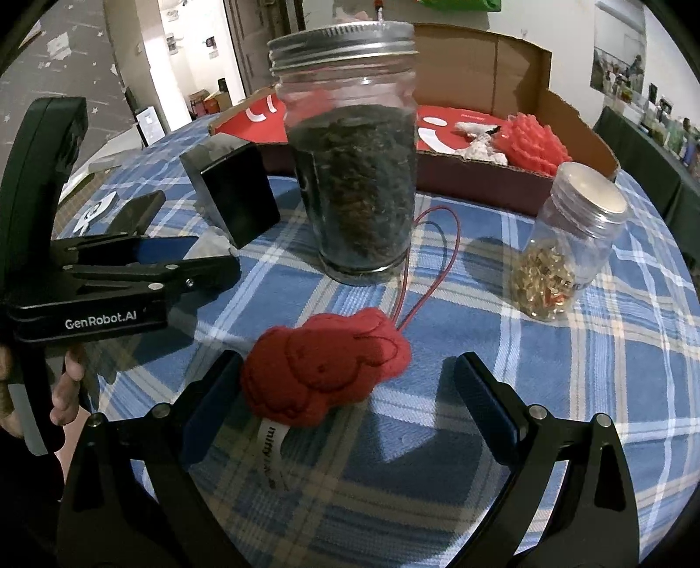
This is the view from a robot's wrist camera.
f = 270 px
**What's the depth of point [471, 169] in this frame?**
0.157 m

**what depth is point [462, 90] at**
0.303 m

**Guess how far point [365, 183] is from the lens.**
0.102 m

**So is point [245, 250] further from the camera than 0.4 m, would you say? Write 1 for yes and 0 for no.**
0

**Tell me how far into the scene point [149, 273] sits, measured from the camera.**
0.102 m

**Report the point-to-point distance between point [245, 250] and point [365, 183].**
0.114 m

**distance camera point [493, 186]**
0.162 m

